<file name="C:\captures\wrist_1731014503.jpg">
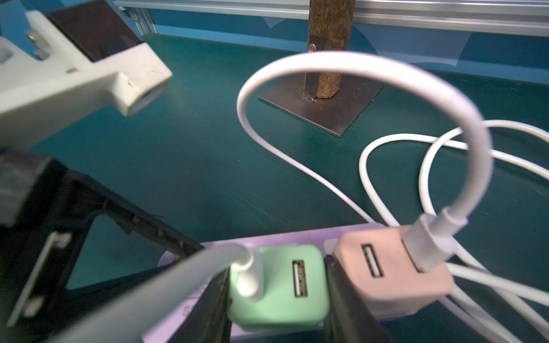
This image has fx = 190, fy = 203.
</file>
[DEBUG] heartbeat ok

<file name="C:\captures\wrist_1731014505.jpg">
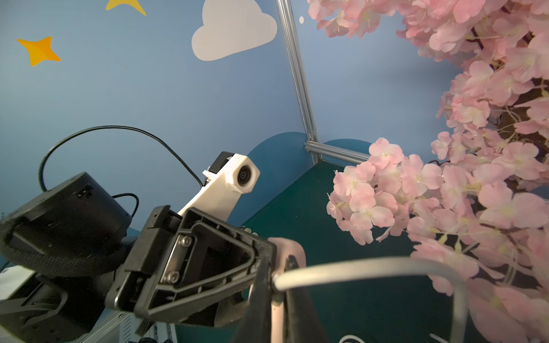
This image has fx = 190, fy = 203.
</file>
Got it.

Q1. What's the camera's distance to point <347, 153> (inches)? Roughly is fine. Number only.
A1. 29

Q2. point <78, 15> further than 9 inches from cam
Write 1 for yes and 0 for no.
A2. 1

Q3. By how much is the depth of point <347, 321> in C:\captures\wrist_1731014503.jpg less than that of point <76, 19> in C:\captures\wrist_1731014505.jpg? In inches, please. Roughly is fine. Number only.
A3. 14

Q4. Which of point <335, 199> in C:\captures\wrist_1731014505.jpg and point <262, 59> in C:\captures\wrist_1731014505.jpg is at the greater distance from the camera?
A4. point <262, 59> in C:\captures\wrist_1731014505.jpg

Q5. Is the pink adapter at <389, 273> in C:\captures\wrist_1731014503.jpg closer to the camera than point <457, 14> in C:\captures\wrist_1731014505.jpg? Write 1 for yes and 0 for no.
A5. 1

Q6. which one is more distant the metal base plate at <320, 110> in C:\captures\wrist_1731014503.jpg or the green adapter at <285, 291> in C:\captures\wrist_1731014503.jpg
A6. metal base plate

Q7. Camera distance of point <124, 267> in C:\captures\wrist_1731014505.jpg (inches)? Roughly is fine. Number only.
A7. 5

